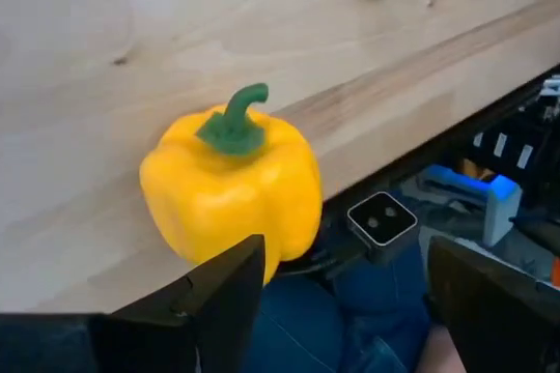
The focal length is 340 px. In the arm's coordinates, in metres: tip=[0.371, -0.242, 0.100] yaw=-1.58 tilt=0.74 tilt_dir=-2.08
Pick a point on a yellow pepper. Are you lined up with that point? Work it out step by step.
Yellow pepper: at (230, 187)
Spot straight below the gripper: (266, 188)
Gap right in the image ~ -0.013 m
Gap up in the image ~ 0.004 m
Image right, in the arm's axes = (cos(yaw), sin(yaw)) = (cos(-1.58), sin(-1.58)) = (-0.009, -1.000)
Image up, in the arm's axes = (-sin(yaw), cos(yaw)) = (1.000, -0.009)
Move = gap right * image right + gap up * image up = -0.013 * (-0.009, -1.000) + 0.004 * (1.000, -0.009) = (0.004, 0.013) m
New position = tip + move = (0.371, -0.242) + (0.004, 0.013) = (0.375, -0.229) m
Distance to move = sqrt(0.004**2 + 0.013**2) = 0.014 m
Lined up (within 0.02 m)? 0.014 < 0.02, so yes
